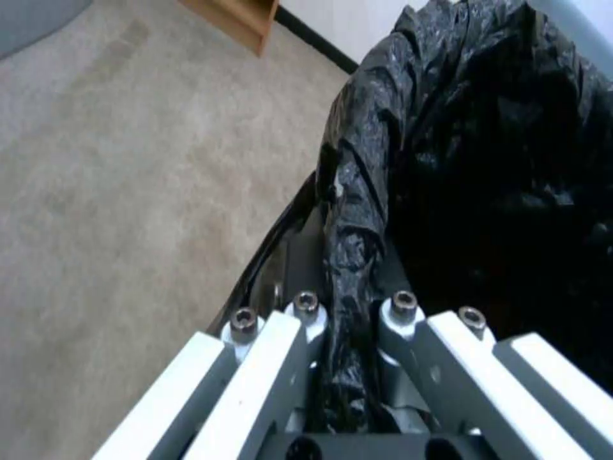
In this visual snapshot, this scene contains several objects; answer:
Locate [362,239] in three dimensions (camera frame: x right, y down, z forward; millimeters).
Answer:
(18, 3, 100)

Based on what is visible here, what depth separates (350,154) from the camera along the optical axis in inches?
4.44

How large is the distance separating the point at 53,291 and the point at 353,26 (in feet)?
4.022

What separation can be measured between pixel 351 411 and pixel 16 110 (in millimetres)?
655

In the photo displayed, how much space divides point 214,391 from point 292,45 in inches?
49.99

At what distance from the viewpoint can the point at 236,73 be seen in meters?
0.899

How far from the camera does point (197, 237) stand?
55.3 centimetres

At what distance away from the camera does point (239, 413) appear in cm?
6.1

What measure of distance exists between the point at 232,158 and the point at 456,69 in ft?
1.998

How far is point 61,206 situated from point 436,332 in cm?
55.3

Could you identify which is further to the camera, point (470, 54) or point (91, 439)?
point (91, 439)

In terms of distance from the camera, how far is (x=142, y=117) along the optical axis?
62.7 centimetres

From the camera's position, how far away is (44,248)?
1.371 feet

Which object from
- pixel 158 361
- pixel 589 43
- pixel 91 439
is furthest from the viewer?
pixel 589 43

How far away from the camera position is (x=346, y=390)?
8.4cm

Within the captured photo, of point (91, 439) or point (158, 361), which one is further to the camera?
point (158, 361)

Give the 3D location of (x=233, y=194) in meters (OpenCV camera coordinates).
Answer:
(-0.155, -0.053, 0.653)

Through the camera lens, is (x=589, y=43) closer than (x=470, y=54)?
No

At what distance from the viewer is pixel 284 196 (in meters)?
0.732

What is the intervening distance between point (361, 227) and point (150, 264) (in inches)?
18.40

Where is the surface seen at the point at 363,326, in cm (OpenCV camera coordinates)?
(1.6, 2.1, 9.0)

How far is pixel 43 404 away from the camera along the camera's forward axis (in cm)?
34.1

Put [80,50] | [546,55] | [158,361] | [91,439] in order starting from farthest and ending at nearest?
[80,50]
[158,361]
[91,439]
[546,55]
